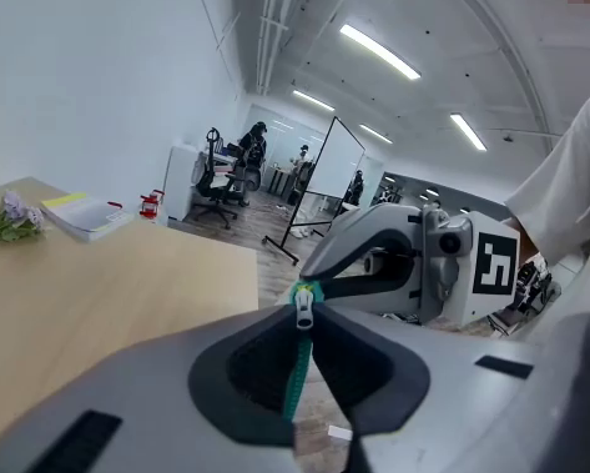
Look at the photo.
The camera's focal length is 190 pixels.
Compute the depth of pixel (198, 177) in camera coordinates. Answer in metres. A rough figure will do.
2.25
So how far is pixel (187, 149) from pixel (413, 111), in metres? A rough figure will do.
5.28
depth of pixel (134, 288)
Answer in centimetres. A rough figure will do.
32
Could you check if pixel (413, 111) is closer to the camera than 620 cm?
yes
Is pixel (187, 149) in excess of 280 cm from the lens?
no
